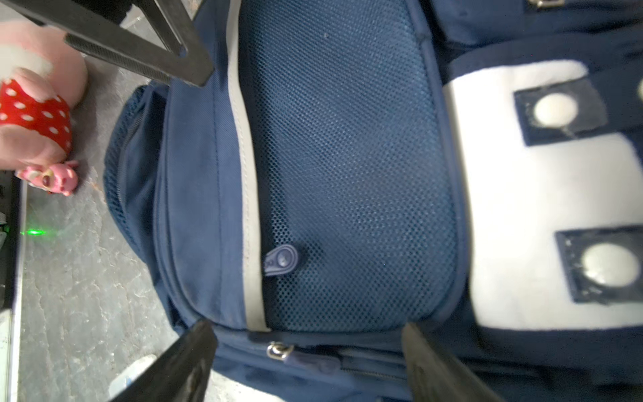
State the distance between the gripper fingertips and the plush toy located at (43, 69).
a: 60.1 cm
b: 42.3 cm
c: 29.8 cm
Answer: b
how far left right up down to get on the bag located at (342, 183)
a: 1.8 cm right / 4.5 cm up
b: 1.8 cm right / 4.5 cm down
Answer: a
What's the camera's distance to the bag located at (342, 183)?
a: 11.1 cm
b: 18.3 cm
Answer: a
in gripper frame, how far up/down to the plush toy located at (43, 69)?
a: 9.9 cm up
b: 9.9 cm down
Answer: a
